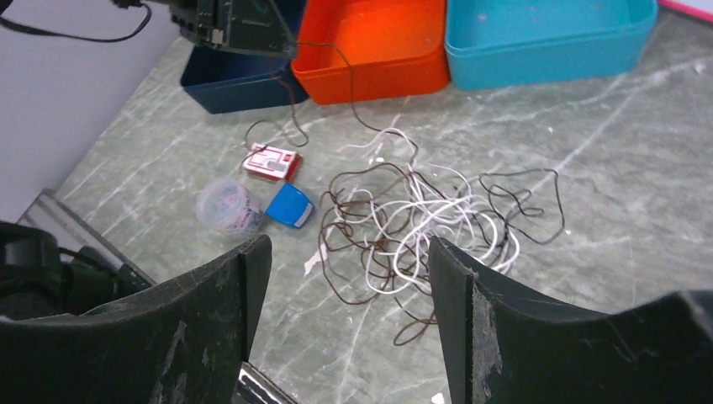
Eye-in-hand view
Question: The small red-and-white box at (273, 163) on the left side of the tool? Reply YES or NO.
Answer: YES

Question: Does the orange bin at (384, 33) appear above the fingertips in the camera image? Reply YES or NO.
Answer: YES.

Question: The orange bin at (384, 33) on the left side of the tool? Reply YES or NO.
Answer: NO

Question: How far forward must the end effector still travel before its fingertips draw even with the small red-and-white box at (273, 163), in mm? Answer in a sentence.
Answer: Along the gripper's pointing direction, the small red-and-white box at (273, 163) lies ahead of the fingertips by 239 millimeters.

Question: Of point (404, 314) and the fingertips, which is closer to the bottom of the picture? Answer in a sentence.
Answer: Point (404, 314) is closer to the bottom edge than the fingertips.

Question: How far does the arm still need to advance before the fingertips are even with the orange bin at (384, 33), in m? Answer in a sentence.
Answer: In the gripper's forward direction, the gap from the tips to the orange bin at (384, 33) measures 0.411 meters.

